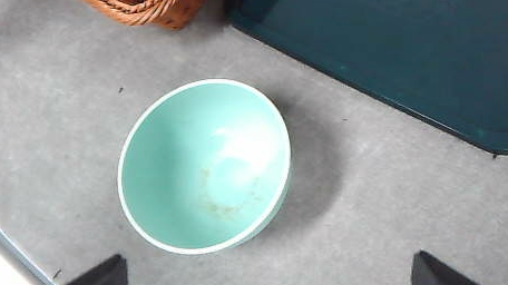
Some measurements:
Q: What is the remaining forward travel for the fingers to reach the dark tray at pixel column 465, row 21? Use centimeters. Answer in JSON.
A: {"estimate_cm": 27.3}
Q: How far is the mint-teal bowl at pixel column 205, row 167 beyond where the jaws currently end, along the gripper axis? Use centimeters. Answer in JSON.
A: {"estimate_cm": 25.1}
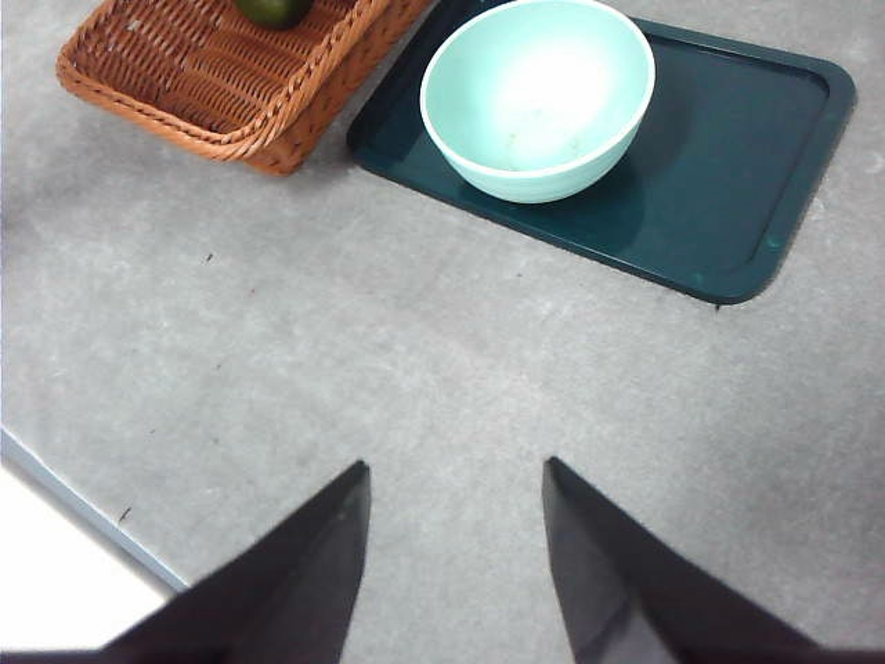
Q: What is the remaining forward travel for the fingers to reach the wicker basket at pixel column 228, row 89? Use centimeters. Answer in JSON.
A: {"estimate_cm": 37.7}
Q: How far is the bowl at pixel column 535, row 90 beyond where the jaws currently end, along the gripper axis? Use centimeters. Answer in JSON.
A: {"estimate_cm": 29.8}
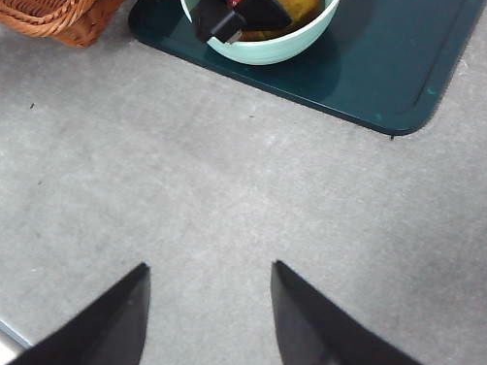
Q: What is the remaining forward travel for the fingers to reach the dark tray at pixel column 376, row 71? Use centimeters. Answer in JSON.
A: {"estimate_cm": 23.3}
